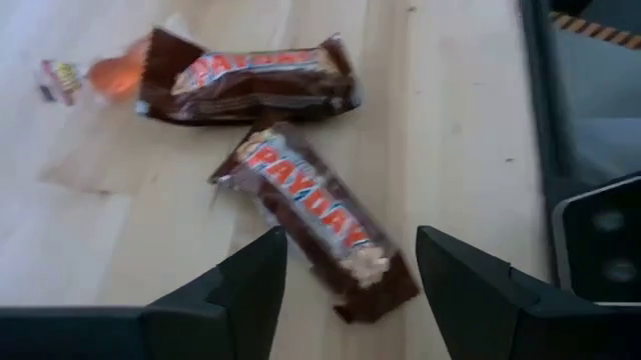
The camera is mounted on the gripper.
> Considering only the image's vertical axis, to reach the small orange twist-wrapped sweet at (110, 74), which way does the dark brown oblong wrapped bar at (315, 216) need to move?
up
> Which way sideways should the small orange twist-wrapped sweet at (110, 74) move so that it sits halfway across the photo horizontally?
right
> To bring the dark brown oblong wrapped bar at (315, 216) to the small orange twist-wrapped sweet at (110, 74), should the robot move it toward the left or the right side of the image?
left
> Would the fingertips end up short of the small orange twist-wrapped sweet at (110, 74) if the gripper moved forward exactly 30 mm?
yes
